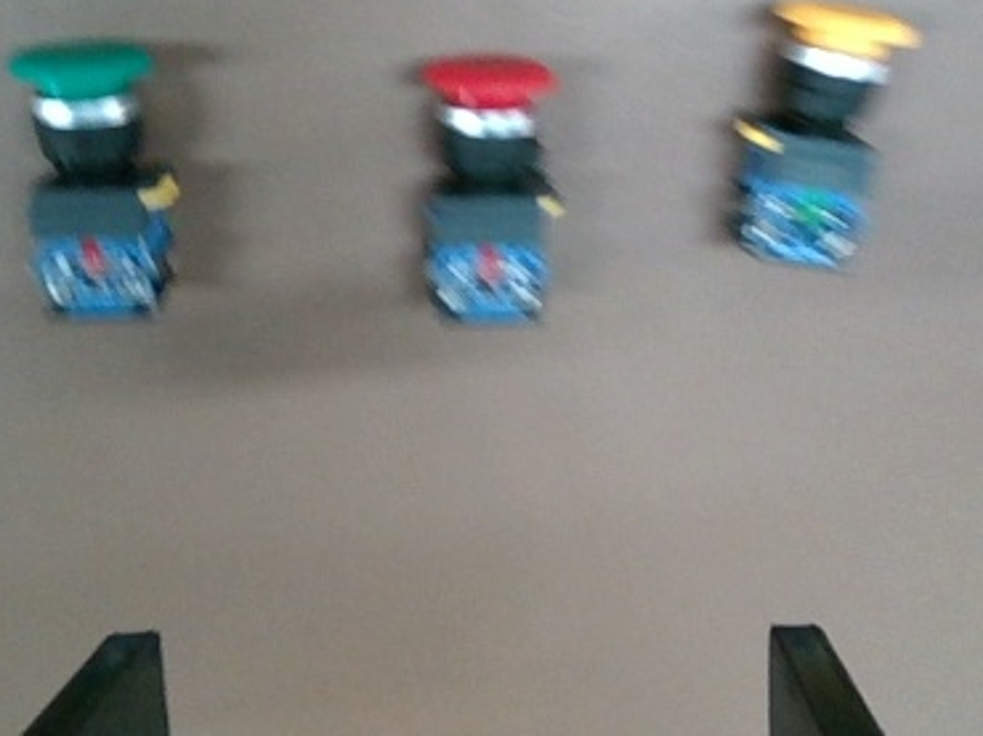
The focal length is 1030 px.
The move that takes the tool tip to the green-capped button, in its own frame, is 11.5cm left, 10.1cm up and 13.0cm forward.
